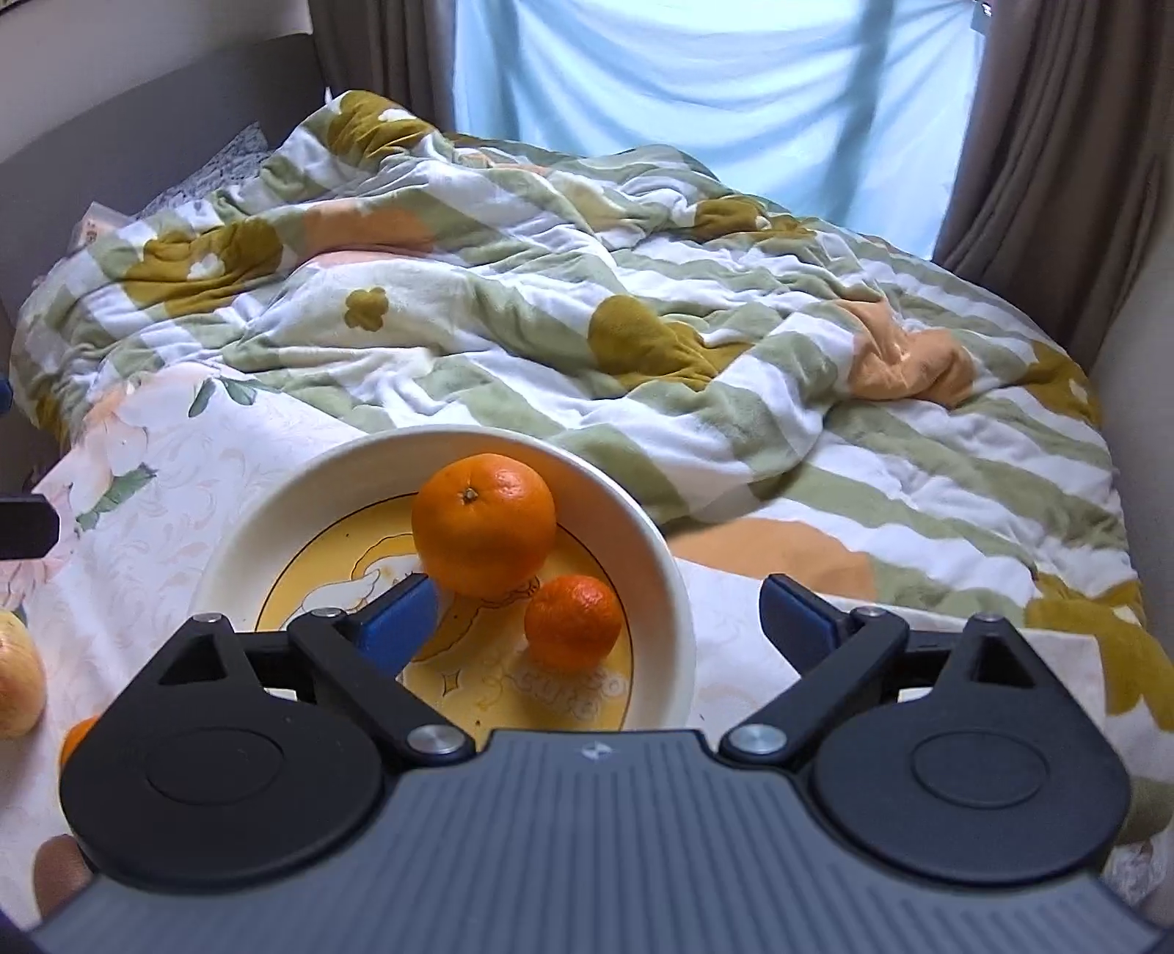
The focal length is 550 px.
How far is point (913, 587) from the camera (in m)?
0.38
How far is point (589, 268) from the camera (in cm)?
66.8
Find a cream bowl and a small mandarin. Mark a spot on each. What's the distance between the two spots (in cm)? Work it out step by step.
Cream bowl: pixel (665, 558), depth ≈ 19.8 cm
Small mandarin: pixel (573, 622), depth ≈ 18.3 cm
Gap in the image plane ≈ 3.9 cm
Depth gap = 19.8 - 18.3 = 1.5 cm
Distance = √(gap in the image plane² + depth gap²) = √(3.9² + 1.5²) = 4.2 cm
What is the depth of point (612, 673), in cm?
19.3
